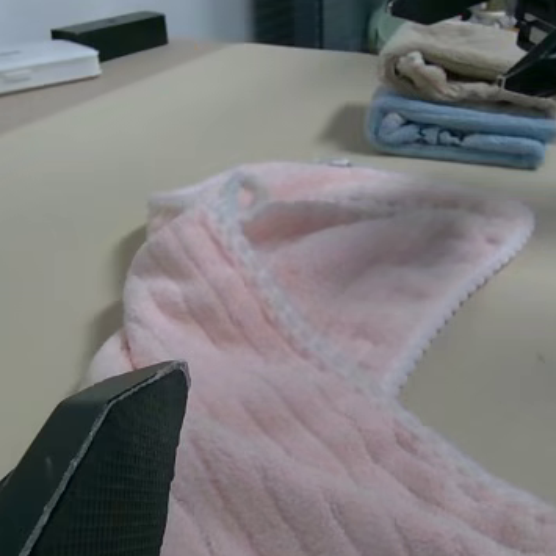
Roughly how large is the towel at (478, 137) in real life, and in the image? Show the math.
Real size ≈ 14.4 cm
Opposite edges: (366, 118), (545, 149)
Size in the image = √((545 − 366)² + (149 − 118)²) = 182 px
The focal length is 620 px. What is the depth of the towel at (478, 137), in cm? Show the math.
Distance = focal length × real size / size in the image = 620 × 14.4 / 182 = 49.1 cm
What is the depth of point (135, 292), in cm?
27.0
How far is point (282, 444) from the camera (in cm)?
22.1
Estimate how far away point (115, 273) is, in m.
0.330
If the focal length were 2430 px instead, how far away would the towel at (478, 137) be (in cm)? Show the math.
Distance = focal length × real size / size in the image = 2430 × 14.4 / 182 = 192.3 cm
